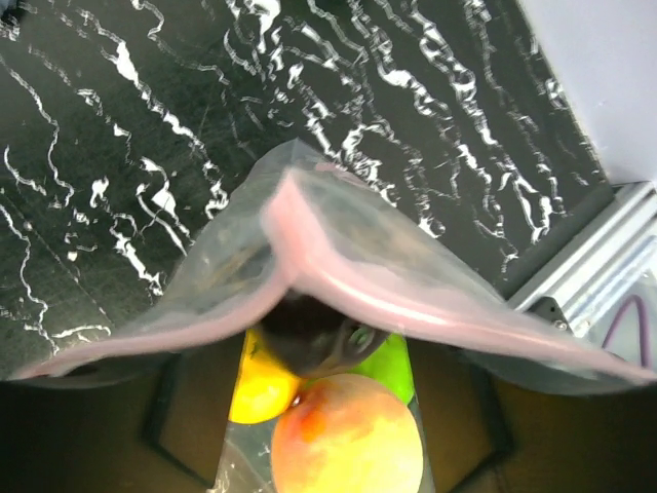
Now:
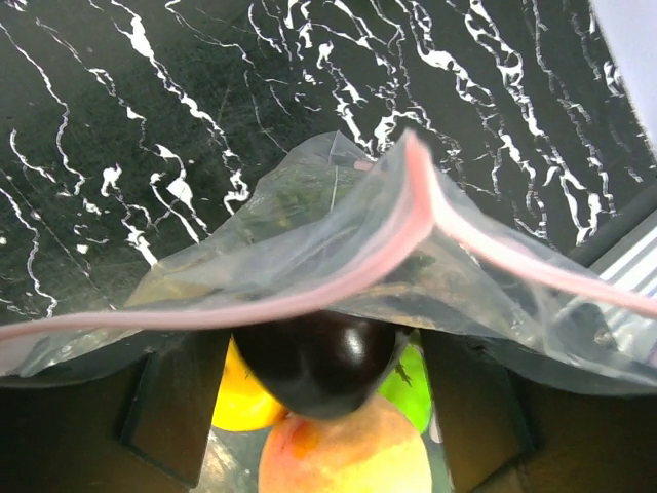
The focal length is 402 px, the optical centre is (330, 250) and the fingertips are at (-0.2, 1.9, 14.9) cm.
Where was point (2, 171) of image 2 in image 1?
out of view
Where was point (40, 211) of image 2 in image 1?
[32, 222]
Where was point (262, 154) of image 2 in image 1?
[239, 166]
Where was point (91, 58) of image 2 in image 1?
[80, 81]
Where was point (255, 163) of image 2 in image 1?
[233, 174]
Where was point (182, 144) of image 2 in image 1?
[165, 158]
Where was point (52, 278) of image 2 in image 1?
[44, 285]
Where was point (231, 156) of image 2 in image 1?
[211, 168]
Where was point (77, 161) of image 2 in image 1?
[67, 175]
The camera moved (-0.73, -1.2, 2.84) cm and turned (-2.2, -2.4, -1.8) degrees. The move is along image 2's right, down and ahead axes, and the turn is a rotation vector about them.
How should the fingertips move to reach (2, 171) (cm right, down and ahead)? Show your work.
In image 1: out of view, so can't triangulate
Depth ≈ 26.7 cm
Right of the camera ≈ -22.1 cm
Down from the camera ≈ -5.4 cm
Offset = (right, down, depth) - fingertips = (-22.1, -5.4, 26.7) - (-0.2, 1.9, 14.9) = (-21.9, -7.3, 11.8) cm
Between the fingers? no
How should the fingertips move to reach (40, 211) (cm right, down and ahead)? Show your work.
In image 1: (32, 222)
Lens distortion: small
Corrected for the turn = (32, 222) rotated by (2.2, 2.4, 1.8) degrees = (57, 199)
Parallax in x = 57 - 40 = 17 px
Pixels from centre = 57 - 330 = -273 px
Depth = (focal length * move right - pixels from centre * move ahead) / parallax = (402 * (-0.73) - (-273) * 2.84) / 17 = (-293.46 - (-775.32)) / 17 = 481.86 / 17 = 28.3 cm
Right of the camera ≈ -20.7 cm
Down from the camera ≈ -2.8 cm
Offset = (right, down, depth) - fingertips = (-20.7, -2.8, 28.3) - (-0.2, 1.9, 14.9) = (-20.5, -4.7, 13.4) cm
Between the fingers? no
